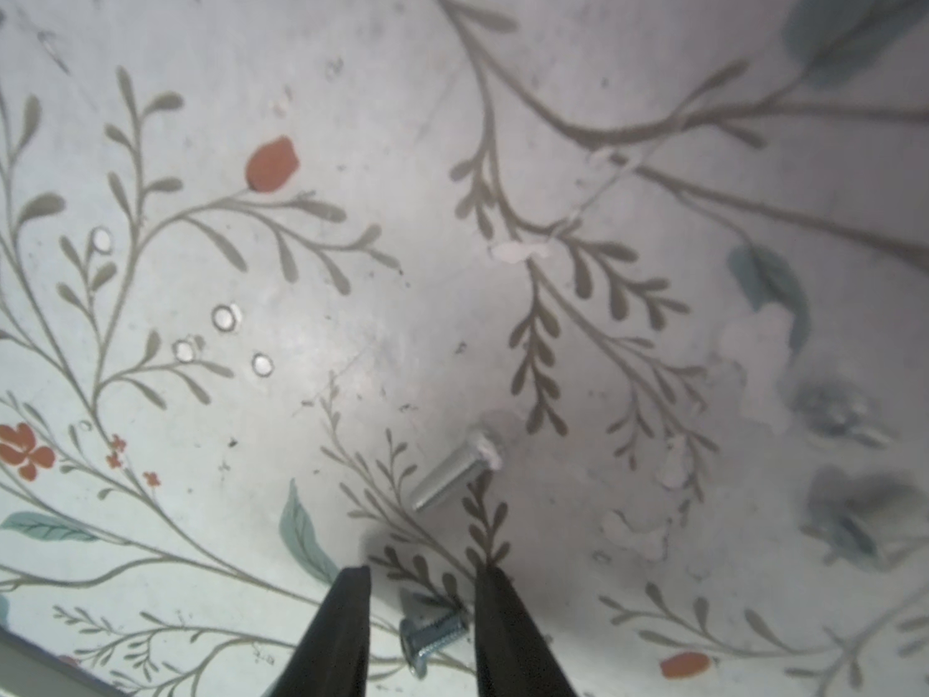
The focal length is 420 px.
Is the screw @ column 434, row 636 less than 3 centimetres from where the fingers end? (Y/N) Y
